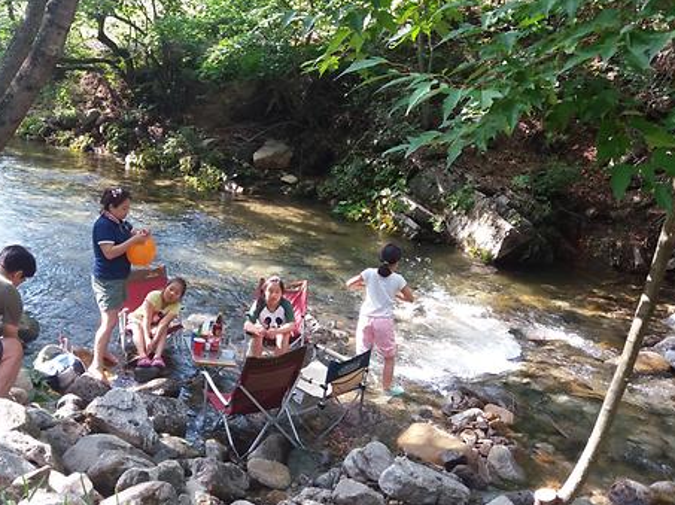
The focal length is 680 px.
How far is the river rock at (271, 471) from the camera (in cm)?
504.7
